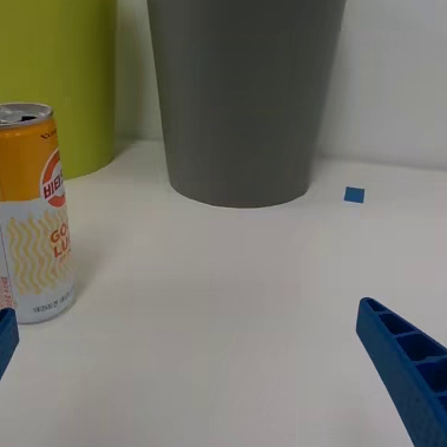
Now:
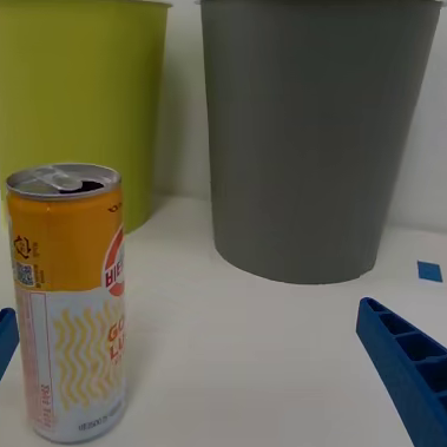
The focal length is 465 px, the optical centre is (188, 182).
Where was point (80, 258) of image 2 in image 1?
[21, 175]
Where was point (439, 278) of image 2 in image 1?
[361, 200]
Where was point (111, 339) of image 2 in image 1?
[54, 240]
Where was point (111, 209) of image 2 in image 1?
[43, 136]
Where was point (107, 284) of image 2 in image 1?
[46, 196]
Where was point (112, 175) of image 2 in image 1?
[47, 110]
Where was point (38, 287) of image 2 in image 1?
out of view
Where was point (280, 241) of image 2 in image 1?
[218, 171]
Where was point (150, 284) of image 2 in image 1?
[107, 212]
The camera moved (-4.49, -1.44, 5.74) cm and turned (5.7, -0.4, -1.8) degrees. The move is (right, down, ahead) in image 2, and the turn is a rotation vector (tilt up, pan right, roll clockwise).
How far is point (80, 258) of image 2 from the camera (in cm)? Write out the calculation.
In image 1: (21, 175)
Lens distortion: small
With the camera's turn undone = (21, 175) rotated by (-5.7, 0.4, 1.8) degrees = (24, 216)
Parallax in x = 24 - 80 = -56 px
Pixels from centre = 24 - 188 = -164 px
Depth = (focal length × move right - pixels from centre × move ahead) / parallax = (465 × (-4.49) - (-164) × 5.74) / (-56) = (-2087.85 - (-941.36)) / (-56) = -1146.49 / (-56) = 20.5 cm
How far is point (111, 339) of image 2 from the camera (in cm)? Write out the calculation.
In image 1: (54, 240)
Lens distortion: small
With the camera's turn undone = (54, 240) rotated by (-5.7, 0.4, 1.8) degrees = (53, 283)
Parallax in x = 53 - 111 = -58 px
Pixels from centre = 53 - 188 = -135 px
Depth = (focal length × move right - pixels from centre × move ahead) / parallax = (465 × (-4.49) - (-135) × 5.74) / (-58) = (-2087.85 - (-774.9)) / (-58) = -1312.95 / (-58) = 22.6 cm
